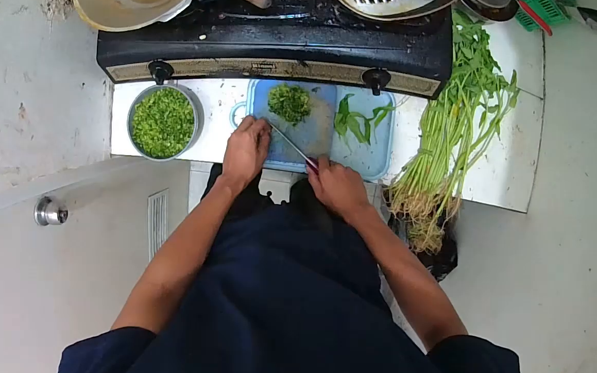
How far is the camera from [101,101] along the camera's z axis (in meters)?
0.627

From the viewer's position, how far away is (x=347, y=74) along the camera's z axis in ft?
1.918

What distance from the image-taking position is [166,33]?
20.36 inches

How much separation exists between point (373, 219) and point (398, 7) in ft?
1.240

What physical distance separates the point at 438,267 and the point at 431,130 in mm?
636

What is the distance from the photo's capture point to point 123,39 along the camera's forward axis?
0.514 meters

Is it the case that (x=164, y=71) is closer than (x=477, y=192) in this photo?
Yes

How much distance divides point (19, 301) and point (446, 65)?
108.1 cm

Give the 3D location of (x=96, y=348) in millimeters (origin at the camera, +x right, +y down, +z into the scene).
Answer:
(-205, 164, 246)

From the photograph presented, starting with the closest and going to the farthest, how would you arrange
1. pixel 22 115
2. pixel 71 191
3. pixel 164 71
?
pixel 22 115 → pixel 164 71 → pixel 71 191

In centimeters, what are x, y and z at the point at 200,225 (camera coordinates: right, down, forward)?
(-14.6, 5.7, 45.7)

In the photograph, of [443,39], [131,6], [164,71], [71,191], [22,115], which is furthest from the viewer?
[71,191]

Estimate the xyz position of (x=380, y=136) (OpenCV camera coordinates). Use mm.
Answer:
(179, -111, 667)

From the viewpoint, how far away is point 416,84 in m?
0.571

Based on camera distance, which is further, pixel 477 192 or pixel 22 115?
pixel 477 192

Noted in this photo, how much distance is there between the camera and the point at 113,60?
0.543m

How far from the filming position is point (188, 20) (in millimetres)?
511

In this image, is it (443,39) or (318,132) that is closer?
(443,39)

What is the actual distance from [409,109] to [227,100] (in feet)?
1.316

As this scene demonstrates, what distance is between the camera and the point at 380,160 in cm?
67.5

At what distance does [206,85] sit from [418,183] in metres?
0.510

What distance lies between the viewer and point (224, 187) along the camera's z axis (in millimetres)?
538

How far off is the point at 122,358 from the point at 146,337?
0.045 metres
